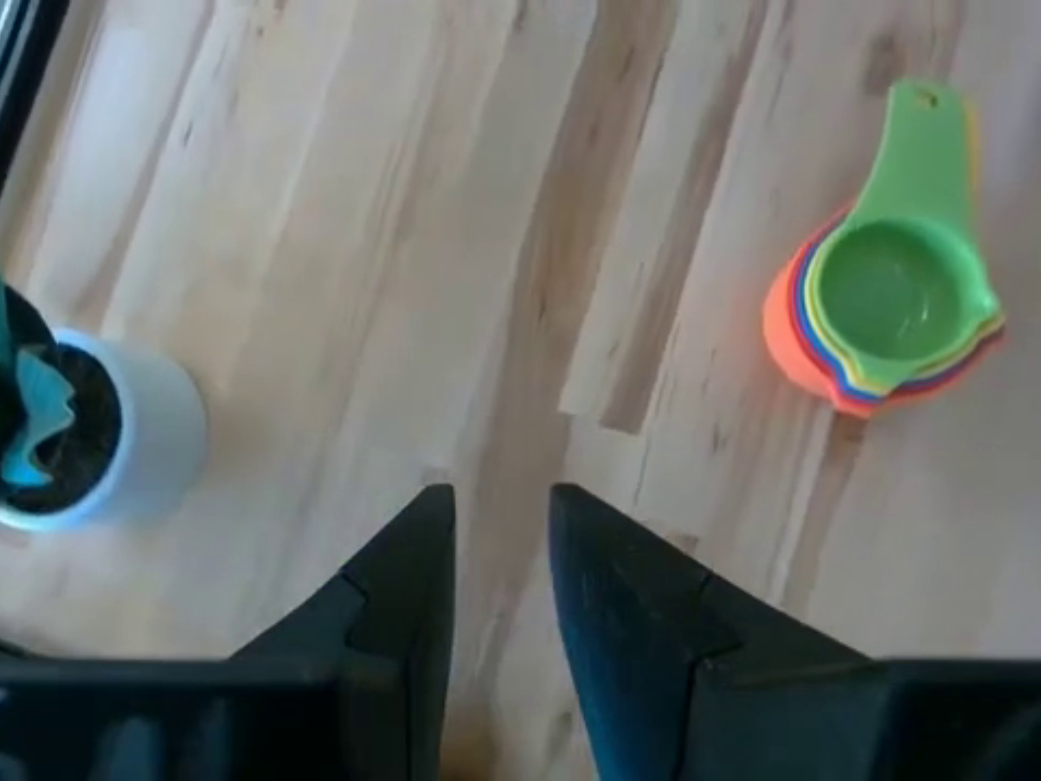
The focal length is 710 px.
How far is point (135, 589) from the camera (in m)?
0.39
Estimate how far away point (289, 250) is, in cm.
40.1
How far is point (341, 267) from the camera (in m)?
0.40
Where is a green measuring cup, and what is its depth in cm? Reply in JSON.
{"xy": [905, 302], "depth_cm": 30.6}
